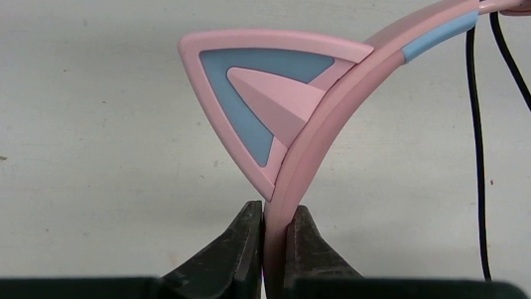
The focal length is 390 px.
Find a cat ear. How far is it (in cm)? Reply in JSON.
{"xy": [259, 82], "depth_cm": 10.7}
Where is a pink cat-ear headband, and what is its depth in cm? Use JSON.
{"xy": [277, 92], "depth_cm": 10.8}
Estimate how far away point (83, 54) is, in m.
0.386
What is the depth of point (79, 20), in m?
0.387
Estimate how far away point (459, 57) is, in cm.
46.8
